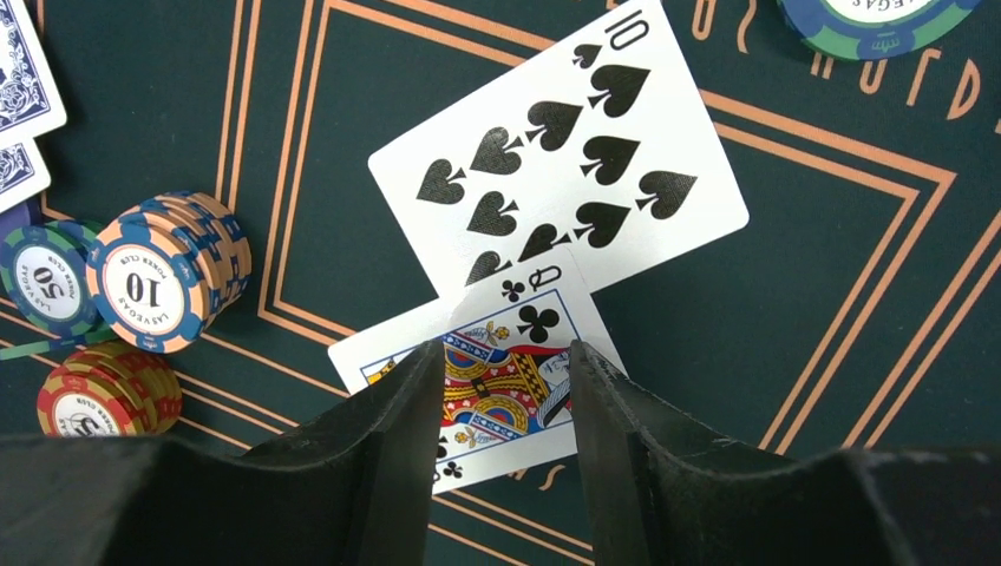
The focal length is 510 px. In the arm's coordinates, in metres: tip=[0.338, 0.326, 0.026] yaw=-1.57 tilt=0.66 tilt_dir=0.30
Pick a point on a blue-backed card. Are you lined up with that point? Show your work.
Blue-backed card: pixel (32, 112)
Where the gripper would land if it went straight down: (511, 368)
Offset right in the image ≈ -0.153 m
Offset up in the image ≈ 0.078 m
Image right, in the arm's axes = (cos(yaw), sin(yaw)) = (cos(-1.57), sin(-1.57)) = (0.001, -1.000)
Image up, in the arm's axes = (-sin(yaw), cos(yaw)) = (1.000, 0.001)
Move = offset right × image right + offset up × image up = -0.153 × (0.001, -1.000) + 0.078 × (1.000, 0.001) = (0.078, 0.153) m
Goal = tip + move = (0.338, 0.326) + (0.078, 0.153) = (0.416, 0.479) m
Distance to move = √(0.078² + 0.153²) = 0.172 m
Lined up (within 0.02 m)? 0.172 ≥ 0.02, so no
